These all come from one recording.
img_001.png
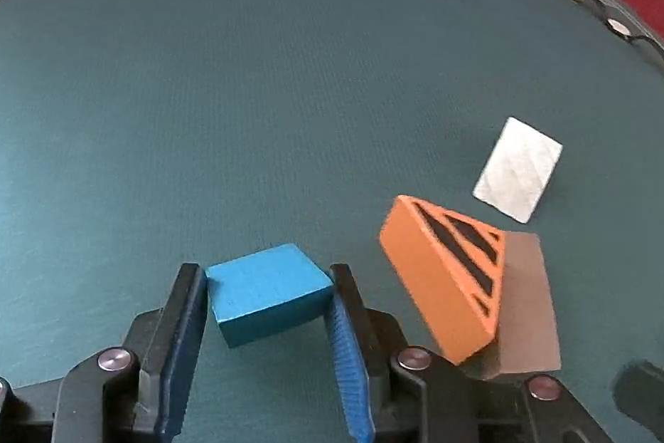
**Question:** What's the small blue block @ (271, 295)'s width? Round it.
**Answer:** Just about 0.03 metres.

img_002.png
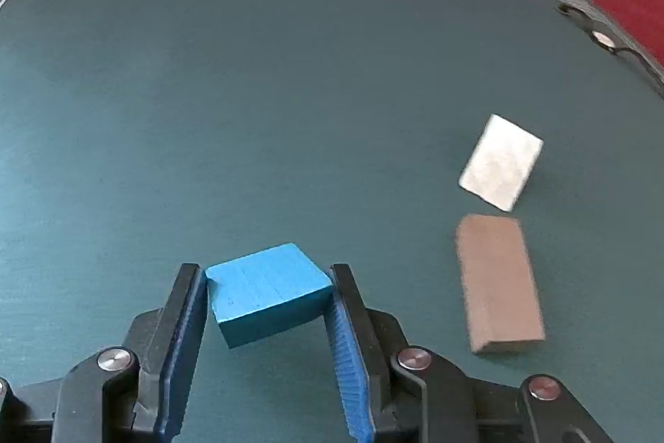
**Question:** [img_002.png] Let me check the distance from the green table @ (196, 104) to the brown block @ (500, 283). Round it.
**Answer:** It comes to 0.17 metres.

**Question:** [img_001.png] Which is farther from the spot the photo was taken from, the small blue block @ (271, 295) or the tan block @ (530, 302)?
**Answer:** I'd go with the tan block.

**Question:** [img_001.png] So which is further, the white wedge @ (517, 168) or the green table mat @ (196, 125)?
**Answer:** The green table mat is the more distant one.

